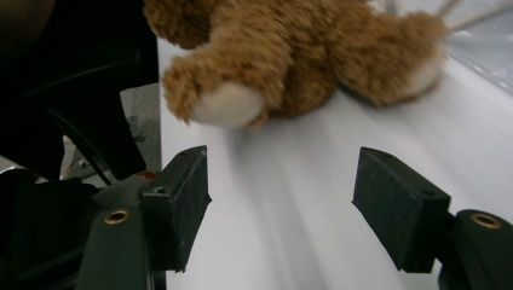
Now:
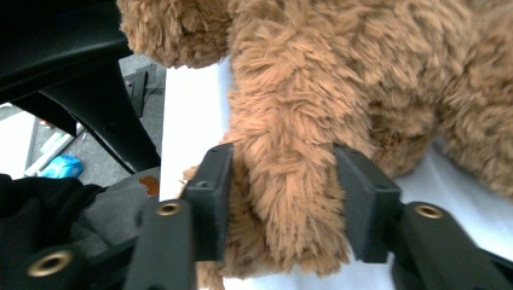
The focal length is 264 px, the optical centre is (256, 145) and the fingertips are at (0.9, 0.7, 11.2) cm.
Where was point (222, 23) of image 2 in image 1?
[205, 18]
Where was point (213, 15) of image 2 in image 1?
[201, 10]
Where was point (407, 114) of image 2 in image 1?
[311, 46]
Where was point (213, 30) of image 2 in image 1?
[201, 20]
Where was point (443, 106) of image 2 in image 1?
[328, 43]
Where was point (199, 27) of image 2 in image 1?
[193, 14]
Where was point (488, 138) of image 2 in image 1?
[348, 53]
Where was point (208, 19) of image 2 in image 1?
[198, 12]
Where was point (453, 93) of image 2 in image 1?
[330, 33]
